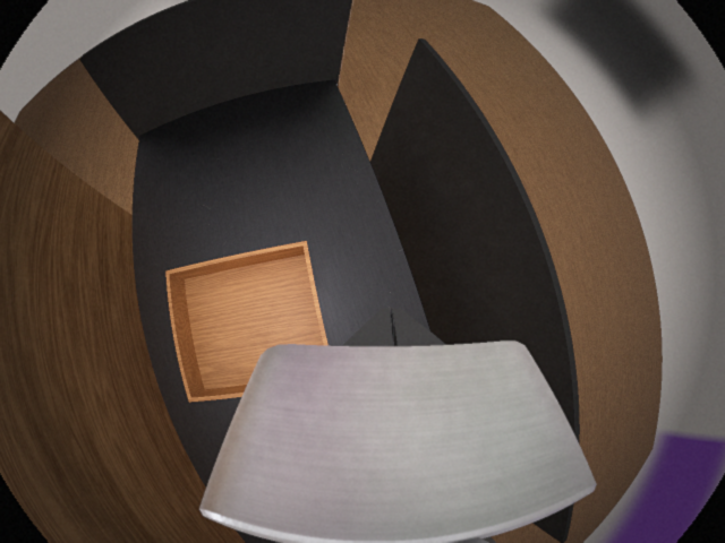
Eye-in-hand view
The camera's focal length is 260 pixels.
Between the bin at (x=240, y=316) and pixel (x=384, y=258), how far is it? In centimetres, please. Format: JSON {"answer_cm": 27.3}
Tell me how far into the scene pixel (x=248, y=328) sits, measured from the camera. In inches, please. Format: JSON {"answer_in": 15.6}
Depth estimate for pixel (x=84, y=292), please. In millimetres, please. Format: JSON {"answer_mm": 398}
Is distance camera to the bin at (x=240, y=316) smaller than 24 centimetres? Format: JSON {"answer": false}
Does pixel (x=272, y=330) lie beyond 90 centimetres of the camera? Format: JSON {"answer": false}
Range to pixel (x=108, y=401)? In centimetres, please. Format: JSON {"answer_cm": 36.8}
